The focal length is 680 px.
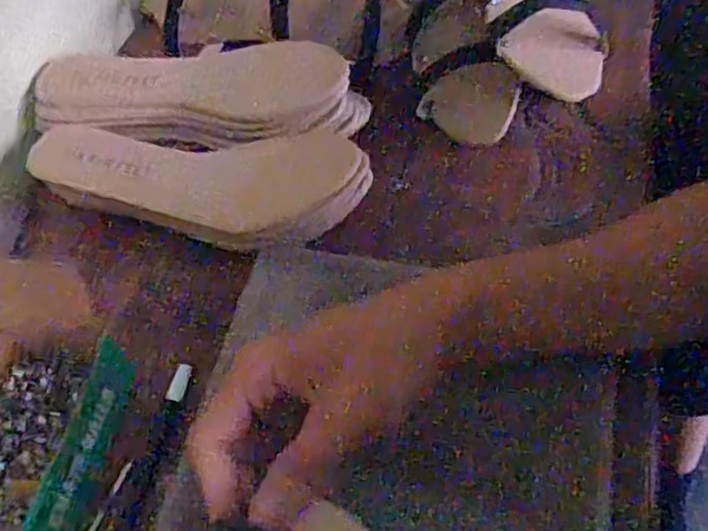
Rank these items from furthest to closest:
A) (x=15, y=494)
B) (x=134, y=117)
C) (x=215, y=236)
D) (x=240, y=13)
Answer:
(x=240, y=13), (x=134, y=117), (x=215, y=236), (x=15, y=494)

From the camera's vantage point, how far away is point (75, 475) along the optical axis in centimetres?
37.3

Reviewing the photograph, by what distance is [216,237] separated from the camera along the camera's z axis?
0.437 meters

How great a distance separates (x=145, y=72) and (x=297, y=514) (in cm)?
37.6

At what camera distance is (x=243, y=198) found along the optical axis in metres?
0.439

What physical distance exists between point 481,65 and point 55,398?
34.7 cm

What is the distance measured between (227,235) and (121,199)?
3.22 inches

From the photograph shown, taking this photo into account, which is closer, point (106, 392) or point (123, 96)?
point (106, 392)

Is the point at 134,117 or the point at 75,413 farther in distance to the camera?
the point at 134,117

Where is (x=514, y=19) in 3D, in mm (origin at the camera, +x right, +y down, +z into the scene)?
(107, -165, 447)

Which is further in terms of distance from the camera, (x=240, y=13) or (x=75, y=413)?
(x=240, y=13)

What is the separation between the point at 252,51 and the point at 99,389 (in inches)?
10.47

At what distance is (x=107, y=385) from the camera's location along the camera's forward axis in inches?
15.54

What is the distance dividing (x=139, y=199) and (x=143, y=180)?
0.048 ft

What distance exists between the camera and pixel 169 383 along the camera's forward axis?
1.303 feet

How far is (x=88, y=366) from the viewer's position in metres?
0.398

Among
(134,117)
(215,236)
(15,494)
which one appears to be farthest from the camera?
(134,117)

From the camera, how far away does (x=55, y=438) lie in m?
0.381

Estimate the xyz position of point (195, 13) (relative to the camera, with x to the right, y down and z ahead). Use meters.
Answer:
(-0.132, -0.211, 0.572)

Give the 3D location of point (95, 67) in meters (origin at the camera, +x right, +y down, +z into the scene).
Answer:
(-0.190, -0.147, 0.510)

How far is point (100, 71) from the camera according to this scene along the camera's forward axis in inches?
20.15

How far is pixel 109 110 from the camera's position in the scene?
492 mm

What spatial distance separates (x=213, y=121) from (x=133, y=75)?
3.33 inches
